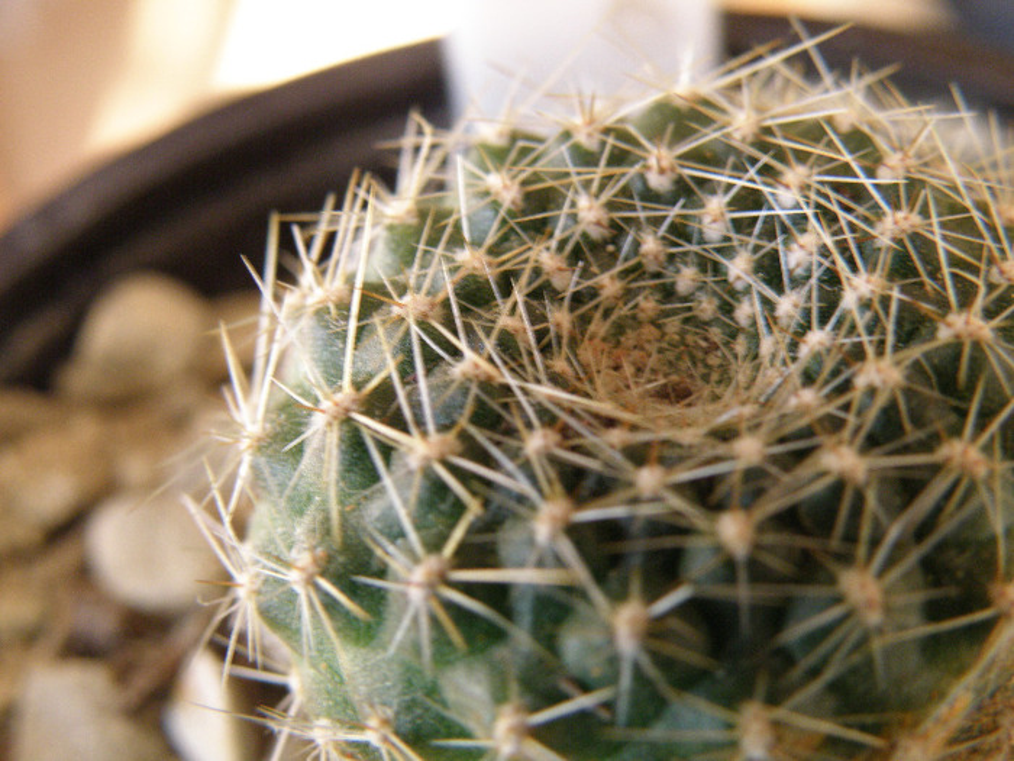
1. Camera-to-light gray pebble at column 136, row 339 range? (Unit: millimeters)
91
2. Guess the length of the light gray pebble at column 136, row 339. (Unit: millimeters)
11
